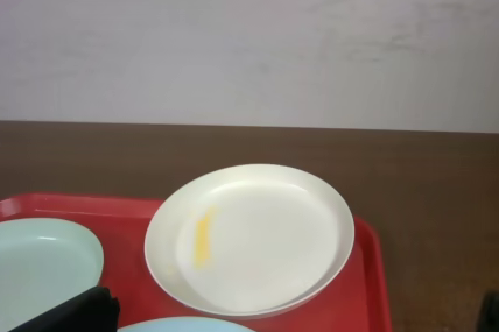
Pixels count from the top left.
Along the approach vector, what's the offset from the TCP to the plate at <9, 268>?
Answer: 19.4 centimeters
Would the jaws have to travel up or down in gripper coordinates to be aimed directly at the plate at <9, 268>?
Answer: down
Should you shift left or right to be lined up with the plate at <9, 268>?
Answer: left
